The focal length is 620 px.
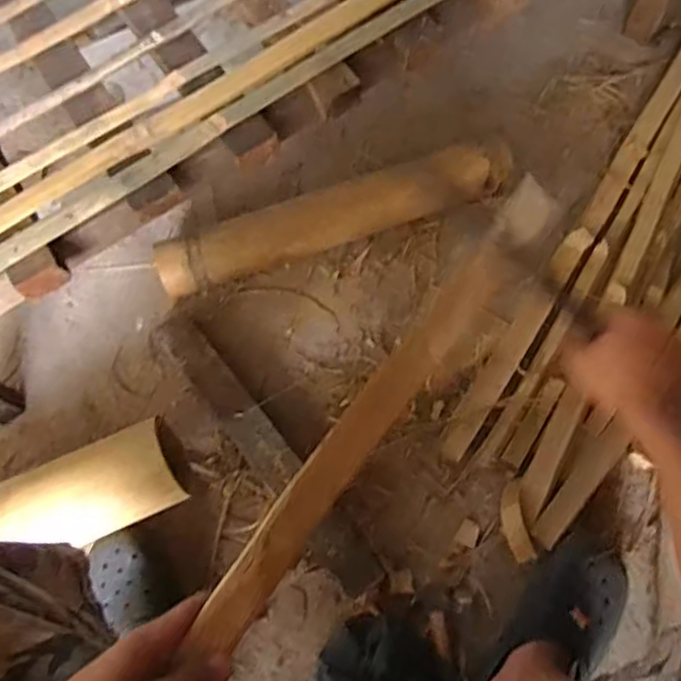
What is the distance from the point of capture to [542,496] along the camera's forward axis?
84.3cm

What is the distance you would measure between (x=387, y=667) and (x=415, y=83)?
971mm

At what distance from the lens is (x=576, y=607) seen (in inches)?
29.71

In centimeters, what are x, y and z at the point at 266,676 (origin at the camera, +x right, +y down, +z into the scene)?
(-9.7, 44.2, 81.6)

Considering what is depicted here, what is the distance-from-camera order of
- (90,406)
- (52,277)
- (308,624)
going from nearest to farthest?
1. (52,277)
2. (308,624)
3. (90,406)

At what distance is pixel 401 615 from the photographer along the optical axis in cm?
81.8

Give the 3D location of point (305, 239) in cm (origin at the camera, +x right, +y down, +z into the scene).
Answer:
(-5.7, -16.7, 102.8)

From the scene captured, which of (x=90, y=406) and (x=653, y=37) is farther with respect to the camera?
(x=653, y=37)

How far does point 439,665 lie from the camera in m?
0.788

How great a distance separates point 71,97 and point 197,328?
361 millimetres

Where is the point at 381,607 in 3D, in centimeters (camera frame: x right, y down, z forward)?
(5.4, 35.4, 82.4)

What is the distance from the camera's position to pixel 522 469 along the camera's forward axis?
874 mm

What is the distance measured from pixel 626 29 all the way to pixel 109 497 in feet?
4.003

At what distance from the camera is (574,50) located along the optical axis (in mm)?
1170

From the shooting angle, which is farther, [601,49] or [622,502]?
[601,49]

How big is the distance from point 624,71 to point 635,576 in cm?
87.3

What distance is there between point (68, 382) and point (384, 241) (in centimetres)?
56.6

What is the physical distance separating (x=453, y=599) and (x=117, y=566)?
1.457 feet

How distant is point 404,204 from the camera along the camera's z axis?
3.437ft

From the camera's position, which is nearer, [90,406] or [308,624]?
[308,624]

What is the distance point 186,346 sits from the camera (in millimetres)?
962

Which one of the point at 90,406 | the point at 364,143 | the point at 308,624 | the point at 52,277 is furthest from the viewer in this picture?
the point at 364,143

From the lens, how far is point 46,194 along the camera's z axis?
2.478 feet
